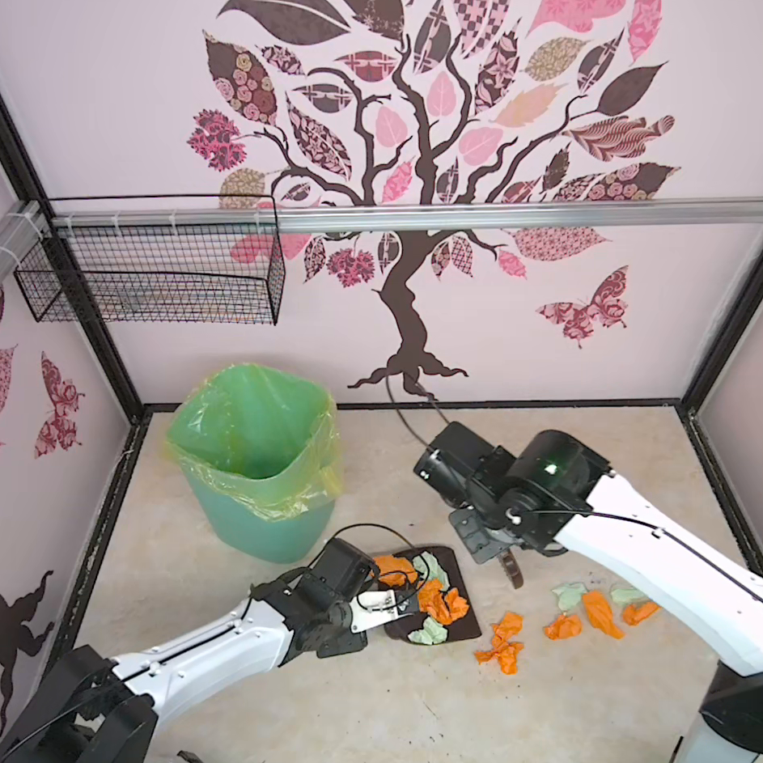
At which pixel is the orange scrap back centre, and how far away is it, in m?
(503, 632), 0.901 m
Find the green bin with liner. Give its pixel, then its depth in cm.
(257, 448), 107.5 cm
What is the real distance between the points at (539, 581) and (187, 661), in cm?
63.7
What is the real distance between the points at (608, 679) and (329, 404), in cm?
58.4
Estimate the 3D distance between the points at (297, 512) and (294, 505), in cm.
1.1
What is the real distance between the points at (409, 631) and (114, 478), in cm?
69.2
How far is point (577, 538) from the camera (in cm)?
48.0
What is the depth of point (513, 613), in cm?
93.7
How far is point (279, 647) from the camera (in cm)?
58.8
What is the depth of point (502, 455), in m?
0.543
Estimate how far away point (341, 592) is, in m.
0.691
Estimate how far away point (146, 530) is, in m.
1.044
